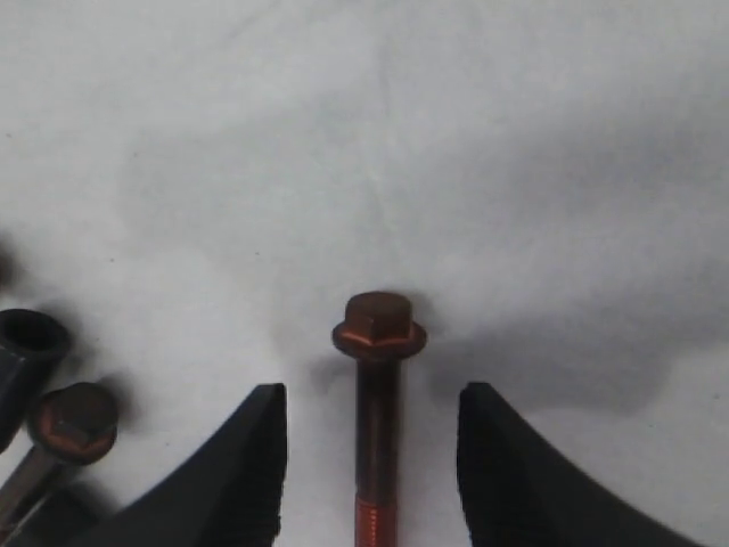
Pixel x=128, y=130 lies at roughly 130 mm from the camera.
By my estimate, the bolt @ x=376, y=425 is 126 mm from the camera.
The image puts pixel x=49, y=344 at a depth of 137 mm.
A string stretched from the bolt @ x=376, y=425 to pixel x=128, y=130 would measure 88 mm.
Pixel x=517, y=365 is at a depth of 130 mm.
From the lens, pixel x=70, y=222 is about 136 mm away.
